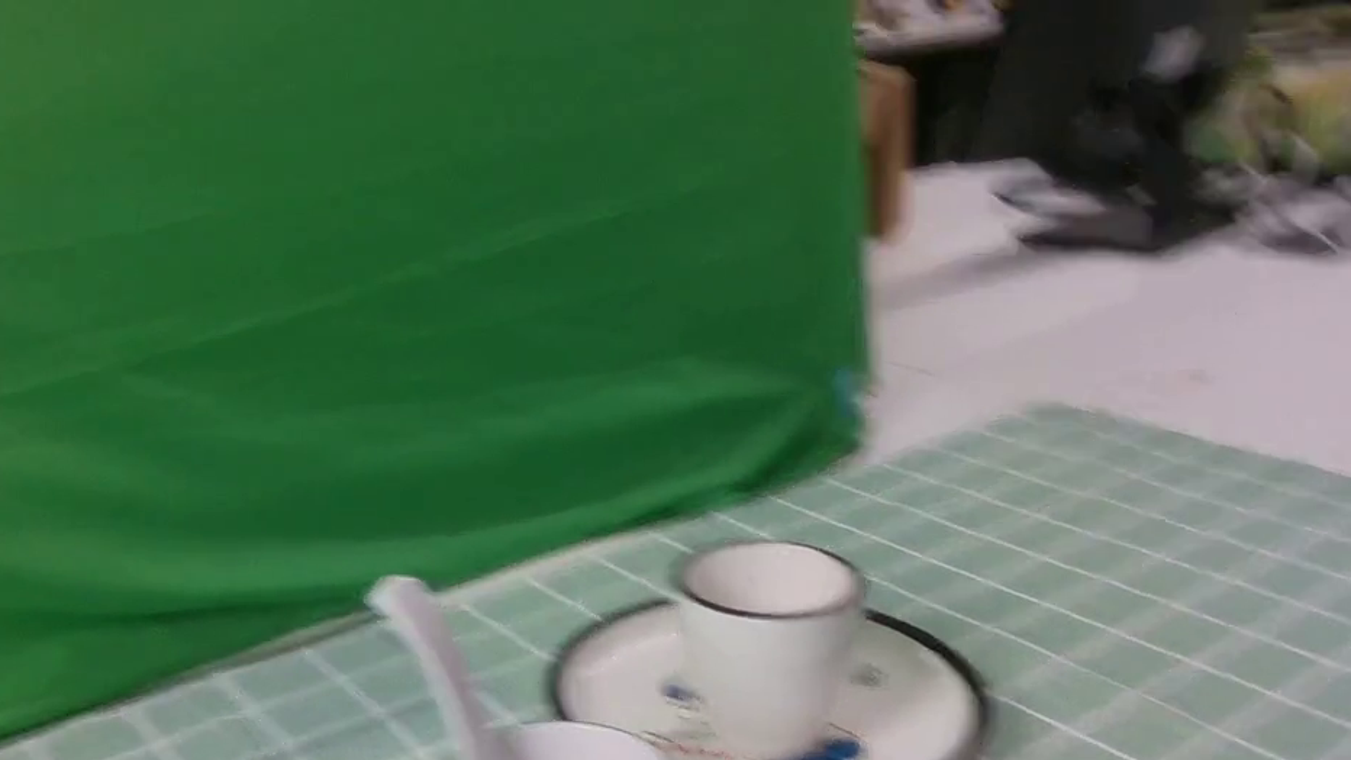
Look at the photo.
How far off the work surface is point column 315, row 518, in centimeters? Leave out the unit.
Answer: 5.8
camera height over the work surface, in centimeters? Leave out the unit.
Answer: 32.5
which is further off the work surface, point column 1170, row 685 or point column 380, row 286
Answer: point column 380, row 286
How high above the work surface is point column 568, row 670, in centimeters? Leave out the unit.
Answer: 2.1
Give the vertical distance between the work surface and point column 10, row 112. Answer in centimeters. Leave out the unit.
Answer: 27.4
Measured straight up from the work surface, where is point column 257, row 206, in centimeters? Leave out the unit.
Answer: 22.2
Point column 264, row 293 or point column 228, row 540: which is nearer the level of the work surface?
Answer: point column 228, row 540
